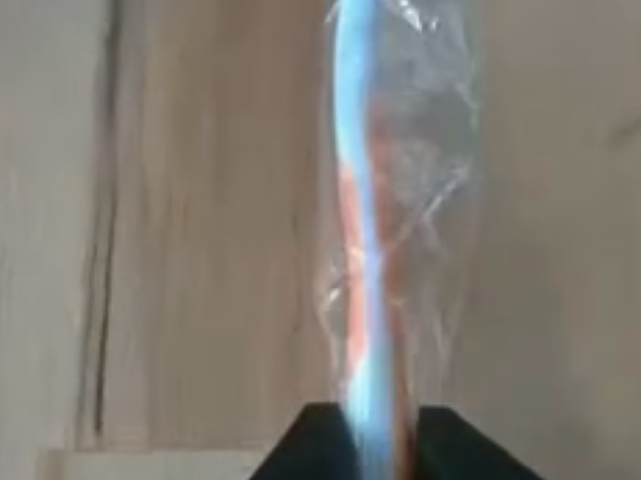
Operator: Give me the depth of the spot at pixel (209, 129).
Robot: 132 millimetres.
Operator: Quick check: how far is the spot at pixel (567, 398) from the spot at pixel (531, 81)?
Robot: 43 millimetres.
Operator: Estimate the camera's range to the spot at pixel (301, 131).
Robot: 128 millimetres.
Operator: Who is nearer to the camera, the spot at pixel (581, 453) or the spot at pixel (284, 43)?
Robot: The spot at pixel (581, 453).
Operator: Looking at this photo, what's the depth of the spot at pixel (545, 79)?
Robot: 120 millimetres.
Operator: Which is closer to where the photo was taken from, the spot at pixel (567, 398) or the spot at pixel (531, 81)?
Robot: The spot at pixel (567, 398).
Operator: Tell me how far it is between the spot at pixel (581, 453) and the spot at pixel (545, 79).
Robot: 50 millimetres.
